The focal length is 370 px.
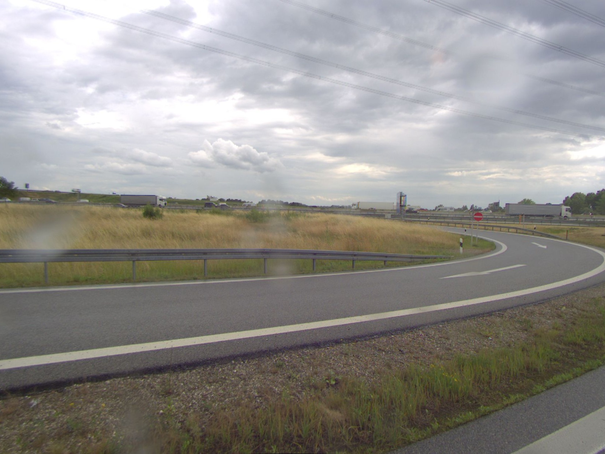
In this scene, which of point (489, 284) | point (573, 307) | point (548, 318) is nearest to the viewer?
point (548, 318)

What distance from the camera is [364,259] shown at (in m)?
17.5

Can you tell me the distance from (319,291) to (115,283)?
4.93 m

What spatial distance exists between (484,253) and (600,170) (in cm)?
1670

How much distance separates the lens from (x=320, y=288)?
28.5 ft

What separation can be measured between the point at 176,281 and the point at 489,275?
8.86 meters

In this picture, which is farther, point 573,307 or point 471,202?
point 471,202

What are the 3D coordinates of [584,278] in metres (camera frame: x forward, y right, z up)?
(10.97, 8.12, -1.44)

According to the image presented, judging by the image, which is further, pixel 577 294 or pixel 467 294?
pixel 577 294

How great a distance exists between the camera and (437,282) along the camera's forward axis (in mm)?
9818

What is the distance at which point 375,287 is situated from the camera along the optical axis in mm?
8773

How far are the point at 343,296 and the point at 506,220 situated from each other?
29.6m

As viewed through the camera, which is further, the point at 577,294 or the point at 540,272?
the point at 540,272

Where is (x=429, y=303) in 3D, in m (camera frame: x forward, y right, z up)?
(6.88, 2.33, -1.36)

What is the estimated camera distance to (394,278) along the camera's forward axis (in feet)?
34.6

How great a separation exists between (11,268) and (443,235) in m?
30.7

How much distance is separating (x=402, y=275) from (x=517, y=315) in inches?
183

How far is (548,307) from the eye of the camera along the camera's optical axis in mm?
7118

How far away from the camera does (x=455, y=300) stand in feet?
23.7

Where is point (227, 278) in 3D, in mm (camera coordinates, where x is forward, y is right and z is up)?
(10072, -2039, -1344)

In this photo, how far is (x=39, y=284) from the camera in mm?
8450

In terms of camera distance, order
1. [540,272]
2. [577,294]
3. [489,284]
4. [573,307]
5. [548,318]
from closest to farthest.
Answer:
[548,318] → [573,307] → [577,294] → [489,284] → [540,272]

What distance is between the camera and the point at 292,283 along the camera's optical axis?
30.3 ft
